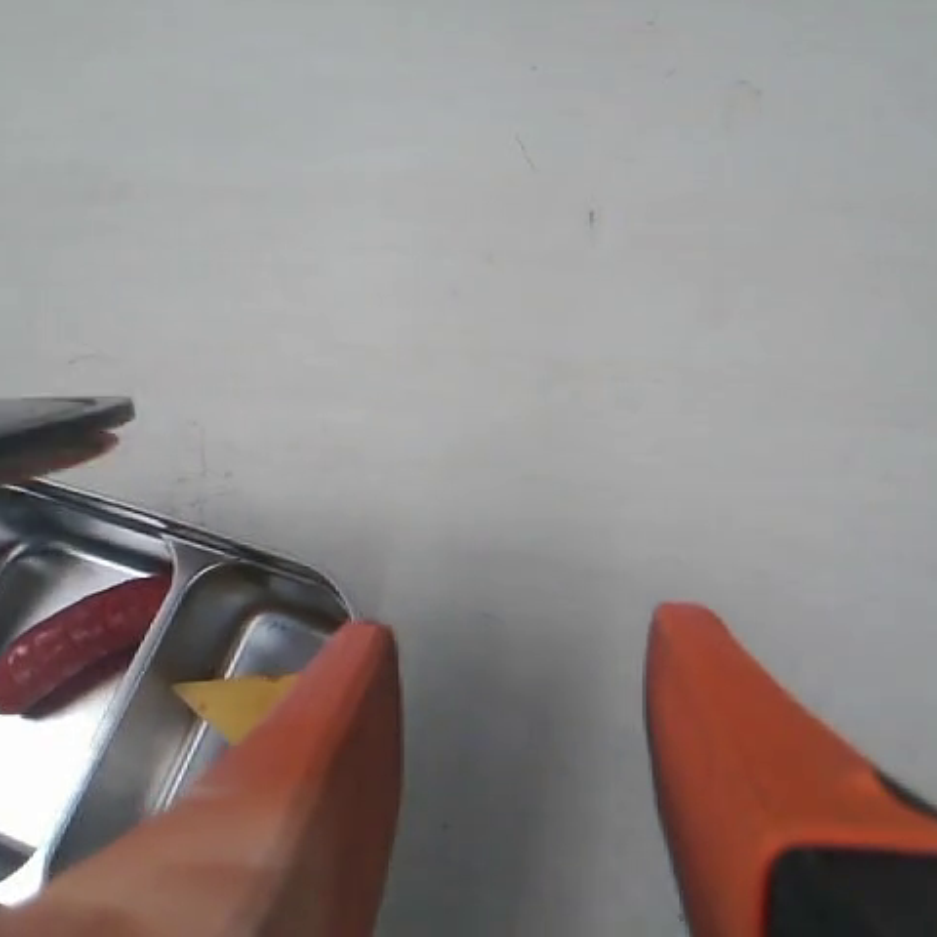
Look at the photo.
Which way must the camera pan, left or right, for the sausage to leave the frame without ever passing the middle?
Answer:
Right
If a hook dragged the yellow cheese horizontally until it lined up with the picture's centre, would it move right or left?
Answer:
Right
